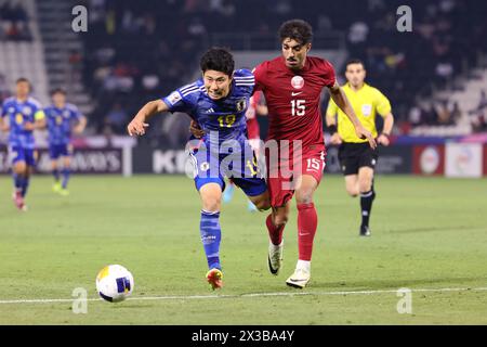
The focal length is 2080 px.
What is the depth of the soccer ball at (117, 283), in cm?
1632.8
